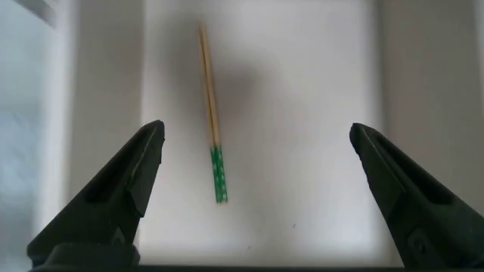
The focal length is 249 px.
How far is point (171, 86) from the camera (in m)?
0.333
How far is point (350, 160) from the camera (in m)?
0.336
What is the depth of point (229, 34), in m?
0.339
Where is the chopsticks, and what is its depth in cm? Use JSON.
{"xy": [212, 124], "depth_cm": 34.0}
